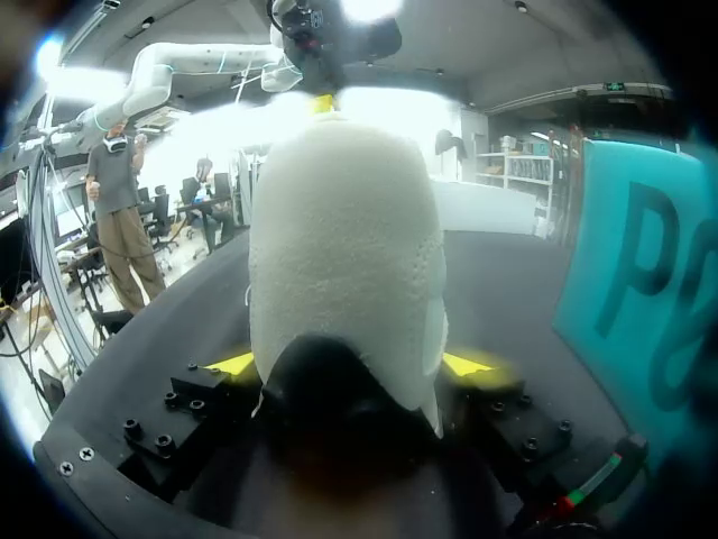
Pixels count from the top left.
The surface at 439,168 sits 430 cm from the camera.
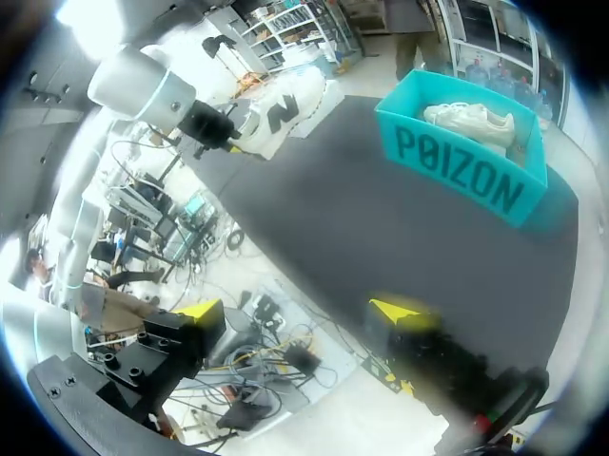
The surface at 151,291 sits 224 cm from the camera.
